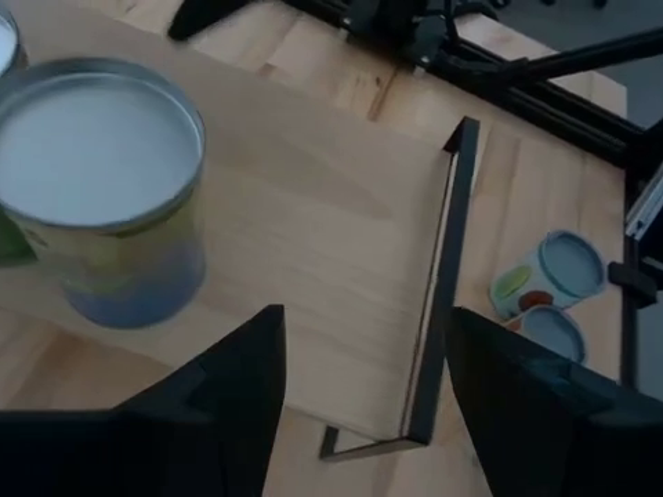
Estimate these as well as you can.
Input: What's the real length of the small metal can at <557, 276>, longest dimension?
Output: The longest side of the small metal can at <557, 276> is approximately 10.4 centimetres.
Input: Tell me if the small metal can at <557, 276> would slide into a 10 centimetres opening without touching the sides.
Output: yep
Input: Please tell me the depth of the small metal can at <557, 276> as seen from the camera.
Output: In this image, the depth of the small metal can at <557, 276> is roughly 38.1 centimetres.
